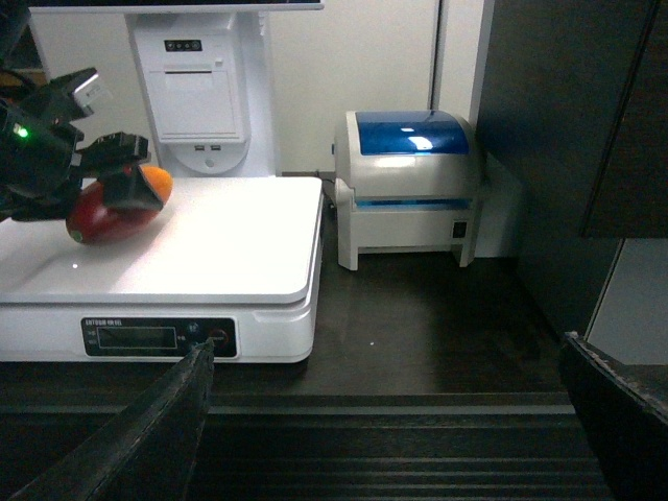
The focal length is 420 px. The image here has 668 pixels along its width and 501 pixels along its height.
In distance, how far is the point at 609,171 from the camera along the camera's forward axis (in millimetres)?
242

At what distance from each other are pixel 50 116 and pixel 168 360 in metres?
0.22

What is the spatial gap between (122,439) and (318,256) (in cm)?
40.8

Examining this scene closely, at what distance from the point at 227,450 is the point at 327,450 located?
0.308ft

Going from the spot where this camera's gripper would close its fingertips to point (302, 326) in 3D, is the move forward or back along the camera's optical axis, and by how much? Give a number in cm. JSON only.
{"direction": "forward", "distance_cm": 26.0}

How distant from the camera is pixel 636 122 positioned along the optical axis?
0.749ft

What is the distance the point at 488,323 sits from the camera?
0.45 metres

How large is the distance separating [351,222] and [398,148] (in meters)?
0.10

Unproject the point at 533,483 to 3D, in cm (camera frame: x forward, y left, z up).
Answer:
(44.8, -20.8, -24.3)

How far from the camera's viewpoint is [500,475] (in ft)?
1.39

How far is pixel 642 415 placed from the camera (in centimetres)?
7.5

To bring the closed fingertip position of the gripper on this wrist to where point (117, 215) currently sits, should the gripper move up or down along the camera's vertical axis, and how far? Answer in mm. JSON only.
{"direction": "up", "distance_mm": 60}

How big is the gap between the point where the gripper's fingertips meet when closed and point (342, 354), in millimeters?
312

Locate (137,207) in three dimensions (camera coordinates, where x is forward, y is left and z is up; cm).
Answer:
(36.0, 17.5, 4.4)

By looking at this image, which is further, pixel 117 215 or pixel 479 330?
pixel 479 330

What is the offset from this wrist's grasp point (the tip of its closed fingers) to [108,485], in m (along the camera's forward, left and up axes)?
(-0.040, 0.043, -0.010)

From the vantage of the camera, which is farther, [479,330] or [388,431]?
[479,330]

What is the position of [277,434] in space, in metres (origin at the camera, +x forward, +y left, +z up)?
(0.383, 0.058, -0.162)

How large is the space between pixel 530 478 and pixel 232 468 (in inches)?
12.20

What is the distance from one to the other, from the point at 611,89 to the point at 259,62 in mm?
473

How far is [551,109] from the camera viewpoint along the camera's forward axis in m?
0.30

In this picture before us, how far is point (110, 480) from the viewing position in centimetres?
6.2

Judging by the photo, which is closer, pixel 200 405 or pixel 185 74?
pixel 200 405

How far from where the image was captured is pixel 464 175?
47.8 centimetres

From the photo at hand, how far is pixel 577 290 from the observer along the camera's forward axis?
0.38m

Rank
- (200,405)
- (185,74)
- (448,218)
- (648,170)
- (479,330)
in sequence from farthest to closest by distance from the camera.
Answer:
(185,74), (448,218), (479,330), (648,170), (200,405)

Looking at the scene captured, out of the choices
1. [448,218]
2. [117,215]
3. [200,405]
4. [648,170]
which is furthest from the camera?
[448,218]
